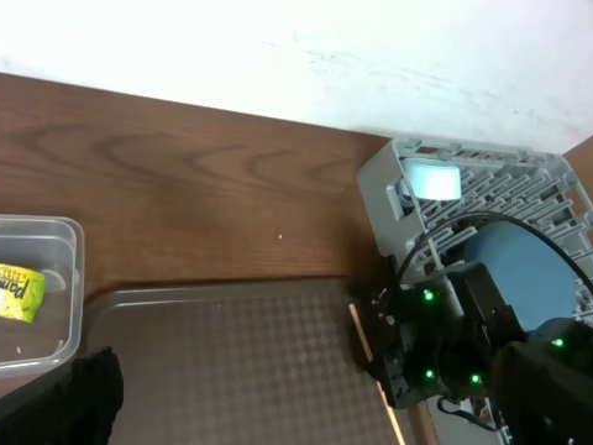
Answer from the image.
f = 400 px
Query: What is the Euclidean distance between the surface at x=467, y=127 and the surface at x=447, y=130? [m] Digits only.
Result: 0.041
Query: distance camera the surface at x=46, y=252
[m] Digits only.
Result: 0.401
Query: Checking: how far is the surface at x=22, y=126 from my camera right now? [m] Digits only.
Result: 0.504
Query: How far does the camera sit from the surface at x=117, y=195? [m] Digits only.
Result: 0.514
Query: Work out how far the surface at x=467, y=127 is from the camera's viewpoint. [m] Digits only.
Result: 0.795
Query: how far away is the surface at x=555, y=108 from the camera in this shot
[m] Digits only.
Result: 0.779
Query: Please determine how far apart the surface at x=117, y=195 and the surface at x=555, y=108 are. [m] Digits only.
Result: 0.809
